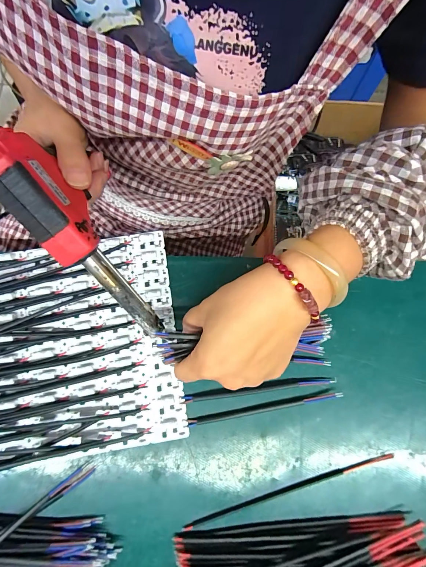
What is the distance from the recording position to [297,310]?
183 millimetres

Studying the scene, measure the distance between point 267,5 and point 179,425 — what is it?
30.1 cm

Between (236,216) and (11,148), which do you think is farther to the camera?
(236,216)

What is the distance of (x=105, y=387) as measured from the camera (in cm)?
25.7

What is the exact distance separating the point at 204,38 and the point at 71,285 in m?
0.227

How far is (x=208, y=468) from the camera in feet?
0.803

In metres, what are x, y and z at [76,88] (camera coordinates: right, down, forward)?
(-0.089, -0.128, 0.181)

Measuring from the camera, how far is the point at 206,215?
1.275ft

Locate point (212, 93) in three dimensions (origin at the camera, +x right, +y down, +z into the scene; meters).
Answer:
(0.000, -0.117, 0.170)

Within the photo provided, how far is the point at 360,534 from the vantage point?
22.8cm

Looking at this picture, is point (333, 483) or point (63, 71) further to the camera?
point (333, 483)

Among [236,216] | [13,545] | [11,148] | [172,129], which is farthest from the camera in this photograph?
[236,216]

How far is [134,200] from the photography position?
34.4cm

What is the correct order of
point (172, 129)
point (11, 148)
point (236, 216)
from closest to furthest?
point (11, 148)
point (172, 129)
point (236, 216)

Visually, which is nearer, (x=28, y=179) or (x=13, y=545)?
(x=28, y=179)

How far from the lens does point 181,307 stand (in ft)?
0.896

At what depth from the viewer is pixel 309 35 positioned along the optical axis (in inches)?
6.23

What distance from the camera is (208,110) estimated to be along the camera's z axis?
0.179 metres

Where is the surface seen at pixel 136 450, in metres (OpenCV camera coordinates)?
(-0.068, 0.149, 0.248)

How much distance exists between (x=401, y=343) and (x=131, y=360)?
259 millimetres

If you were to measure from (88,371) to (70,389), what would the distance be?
0.022 m

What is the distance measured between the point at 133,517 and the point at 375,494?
210mm

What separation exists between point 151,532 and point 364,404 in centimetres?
21.6
